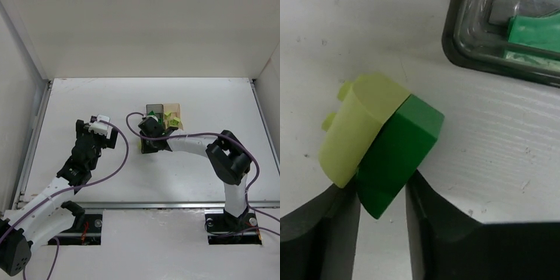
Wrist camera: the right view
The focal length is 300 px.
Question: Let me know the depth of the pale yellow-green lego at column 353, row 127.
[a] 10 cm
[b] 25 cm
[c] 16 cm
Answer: a

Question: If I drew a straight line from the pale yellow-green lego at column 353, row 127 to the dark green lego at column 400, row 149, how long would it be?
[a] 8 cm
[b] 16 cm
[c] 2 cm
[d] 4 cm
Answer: c

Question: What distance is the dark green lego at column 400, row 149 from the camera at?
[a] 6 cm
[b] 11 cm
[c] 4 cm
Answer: b

